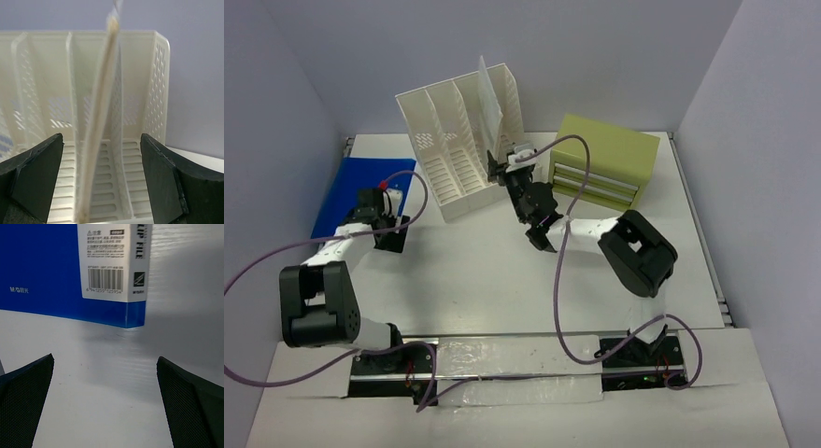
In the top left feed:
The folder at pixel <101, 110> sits 1.1 inches from the gripper's fingertips.
